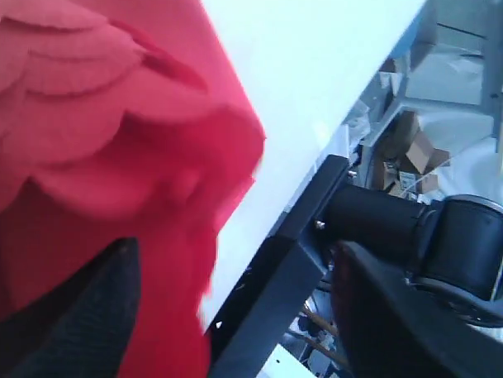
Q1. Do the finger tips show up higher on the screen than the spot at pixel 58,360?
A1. Yes

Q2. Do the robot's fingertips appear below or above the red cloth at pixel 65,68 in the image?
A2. Below

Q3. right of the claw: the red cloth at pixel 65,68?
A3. No

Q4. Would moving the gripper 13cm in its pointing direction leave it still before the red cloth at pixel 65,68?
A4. No

